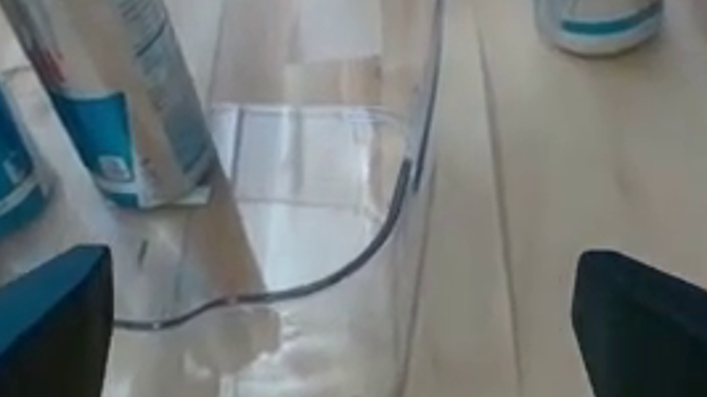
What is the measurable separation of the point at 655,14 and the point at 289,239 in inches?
7.08

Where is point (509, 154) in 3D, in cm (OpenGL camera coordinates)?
(6.1, 1.8, -34.6)

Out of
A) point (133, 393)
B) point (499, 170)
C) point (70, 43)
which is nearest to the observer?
point (70, 43)

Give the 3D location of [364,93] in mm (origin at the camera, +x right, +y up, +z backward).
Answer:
(4, 46, -377)

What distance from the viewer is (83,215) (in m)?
0.351

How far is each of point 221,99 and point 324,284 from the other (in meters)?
0.116

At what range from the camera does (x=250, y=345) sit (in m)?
0.306

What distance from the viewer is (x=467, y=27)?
39.5cm

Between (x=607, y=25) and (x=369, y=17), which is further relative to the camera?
(x=369, y=17)

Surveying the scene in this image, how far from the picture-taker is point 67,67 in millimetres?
283

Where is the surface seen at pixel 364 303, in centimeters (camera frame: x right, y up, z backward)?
(0.3, -3.7, -31.2)

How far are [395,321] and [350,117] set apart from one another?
0.101 meters

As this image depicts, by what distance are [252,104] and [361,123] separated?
2.03 inches

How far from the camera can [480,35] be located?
389 millimetres

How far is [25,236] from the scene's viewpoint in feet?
1.133

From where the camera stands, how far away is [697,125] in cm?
34.3

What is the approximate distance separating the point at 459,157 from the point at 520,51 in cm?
6.5

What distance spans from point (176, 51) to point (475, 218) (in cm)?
12.8

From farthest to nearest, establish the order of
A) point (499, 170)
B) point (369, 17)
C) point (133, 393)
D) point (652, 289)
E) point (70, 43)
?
point (369, 17) → point (499, 170) → point (133, 393) → point (70, 43) → point (652, 289)

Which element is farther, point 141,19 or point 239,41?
point 239,41

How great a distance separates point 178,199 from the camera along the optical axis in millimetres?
346

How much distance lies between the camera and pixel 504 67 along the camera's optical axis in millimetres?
376

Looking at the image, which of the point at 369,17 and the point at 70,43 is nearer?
the point at 70,43
